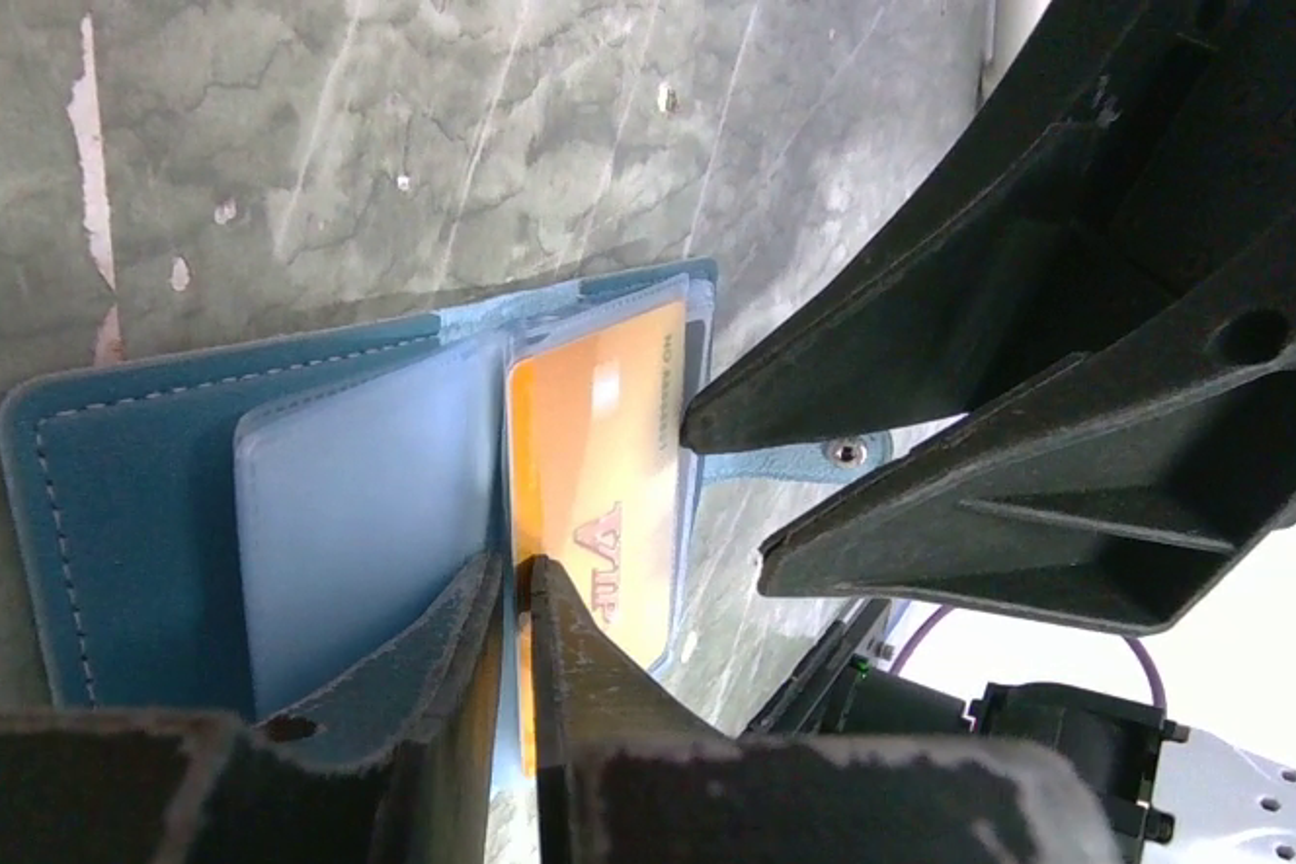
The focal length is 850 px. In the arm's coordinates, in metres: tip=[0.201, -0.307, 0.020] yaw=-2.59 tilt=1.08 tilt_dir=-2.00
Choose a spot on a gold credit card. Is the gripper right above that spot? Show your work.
Gold credit card: pixel (596, 394)
Where the gripper would land: (515, 572)
Offset right in the image ≈ 0.020 m
Offset up in the image ≈ 0.029 m
Image right, in the arm's axes = (cos(yaw), sin(yaw)) = (cos(-2.59), sin(-2.59)) = (-0.852, -0.524)
Image up, in the arm's axes = (-sin(yaw), cos(yaw)) = (0.524, -0.852)
Move = offset right · image right + offset up · image up = 0.020 · (-0.852, -0.524) + 0.029 · (0.524, -0.852) = (-0.002, -0.035) m
Goal = tip + move = (0.201, -0.307) + (-0.002, -0.035) = (0.199, -0.342) m
Distance to move = √((-0.002)² + (-0.035)²) = 0.035 m
Lined up (within 0.02 m)? 0.035 ≥ 0.02, so no
